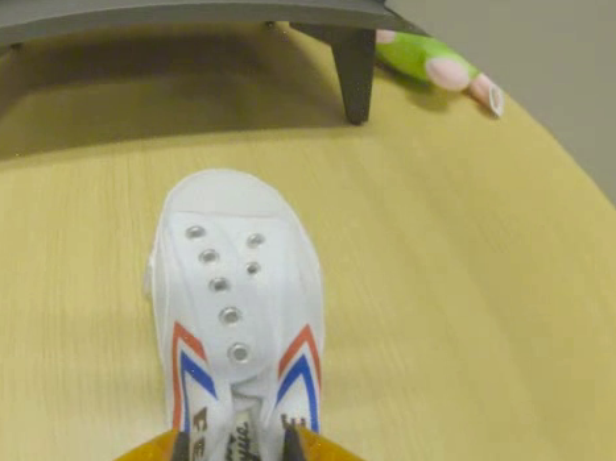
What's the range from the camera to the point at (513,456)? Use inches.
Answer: Roughly 7.0 inches.
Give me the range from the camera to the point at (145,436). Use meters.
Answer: Roughly 0.149 meters.
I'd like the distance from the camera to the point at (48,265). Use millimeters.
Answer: Roughly 195 millimeters.
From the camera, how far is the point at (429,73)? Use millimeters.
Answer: Roughly 366 millimeters.
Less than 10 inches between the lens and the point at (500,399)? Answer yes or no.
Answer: Yes.
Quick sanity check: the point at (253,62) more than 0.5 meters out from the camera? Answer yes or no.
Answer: No.
